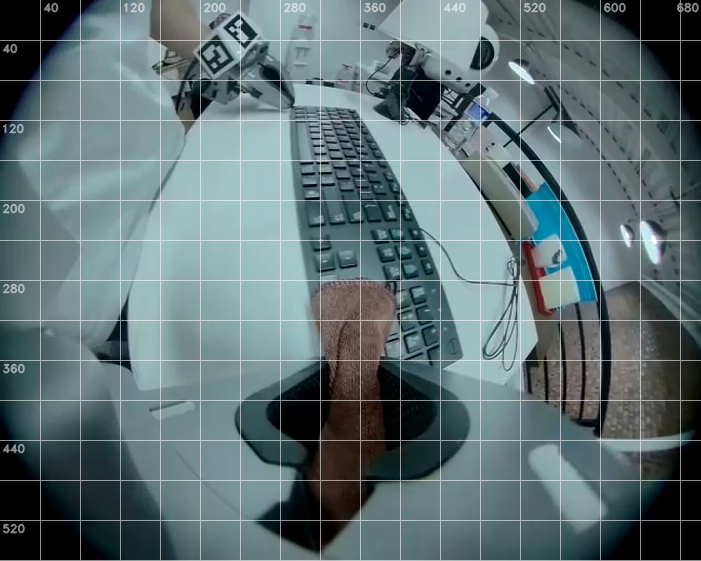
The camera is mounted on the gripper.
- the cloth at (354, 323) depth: 10 cm
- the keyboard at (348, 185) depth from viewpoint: 17 cm
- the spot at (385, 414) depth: 7 cm
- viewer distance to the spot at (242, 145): 17 cm
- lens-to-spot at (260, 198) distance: 15 cm
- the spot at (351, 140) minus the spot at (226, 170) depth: 5 cm
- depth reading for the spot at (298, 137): 18 cm
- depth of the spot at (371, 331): 10 cm
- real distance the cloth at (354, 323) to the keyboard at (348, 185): 15 cm
